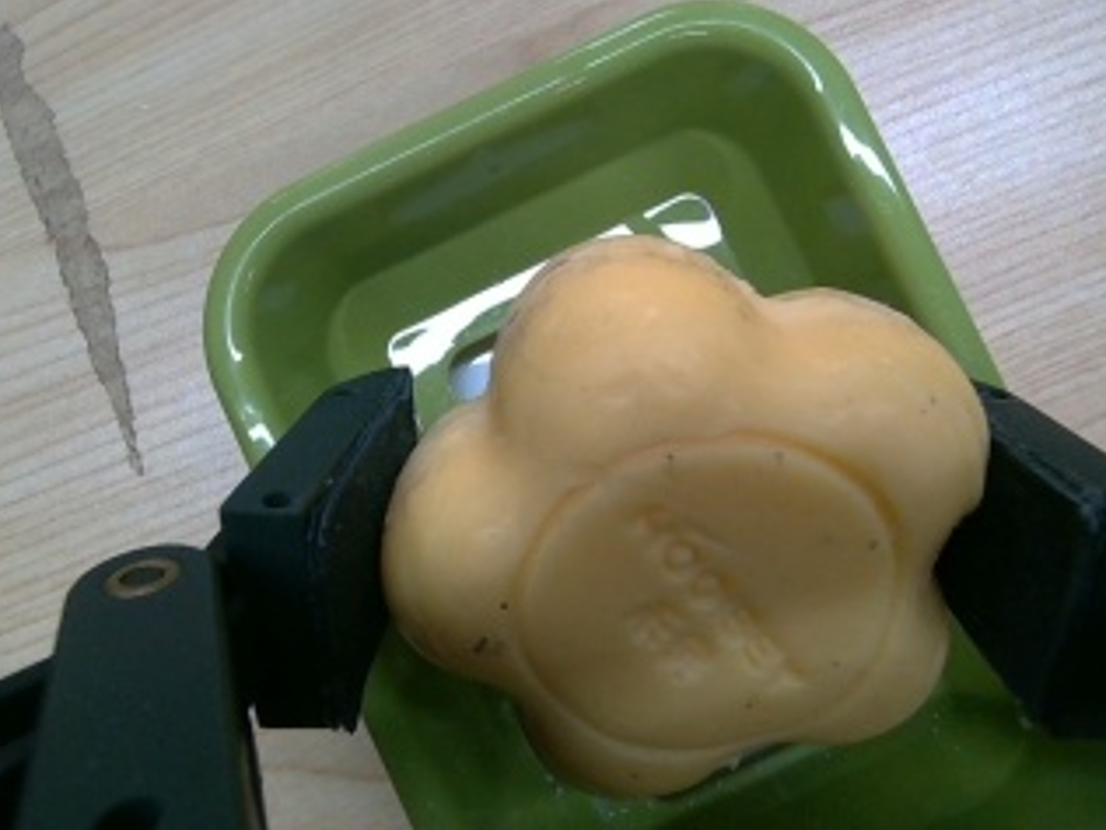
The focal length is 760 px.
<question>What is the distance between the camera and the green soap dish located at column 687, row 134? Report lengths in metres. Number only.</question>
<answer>0.117</answer>
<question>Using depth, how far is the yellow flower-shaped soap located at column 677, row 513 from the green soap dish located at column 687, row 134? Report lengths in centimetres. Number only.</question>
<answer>7.3</answer>
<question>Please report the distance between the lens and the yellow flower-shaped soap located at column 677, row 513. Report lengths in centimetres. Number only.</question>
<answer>6.5</answer>
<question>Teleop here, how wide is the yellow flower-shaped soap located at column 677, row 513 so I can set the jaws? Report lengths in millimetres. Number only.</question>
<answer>52</answer>
